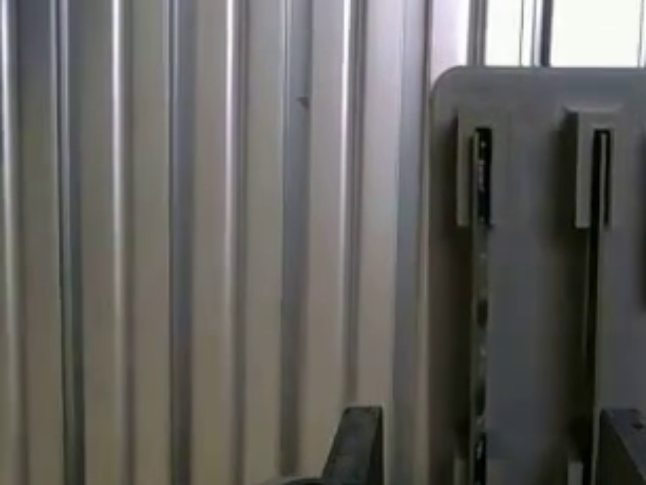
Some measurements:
How far back from the lens is the spot at pixel x=119, y=256? Tell me briefly.
It's roughly 30.8 centimeters from the lens.
Tell me how far it is between the spot at pixel x=324, y=348 and the spot at pixel x=186, y=473. Tell me briefly.
Approximately 7.1 centimeters.
In three-dimensional space, how far apart are the spot at pixel x=457, y=106 and the spot at pixel x=241, y=300? Tell me briefly.
Just about 10.3 centimeters.
The spot at pixel x=444, y=127 is how far from the spot at pixel x=218, y=17? Tell me briefly.
8.7 centimeters
Checking: how far is the spot at pixel x=218, y=17 from my camera right now? Tell me briefly.
It's roughly 28.9 centimeters from the lens.
what depth is the spot at pixel x=241, y=300 at
Tell me briefly.
The camera is 30.3 centimeters from the spot at pixel x=241, y=300.
Can you tell me which is farther away, the spot at pixel x=457, y=106 or the spot at pixel x=186, y=473? Tell me briefly.
The spot at pixel x=186, y=473 is more distant.
What depth would a depth sensor at the camera report for the spot at pixel x=444, y=127? Tell me briefly.
The depth is 27.5 centimeters.
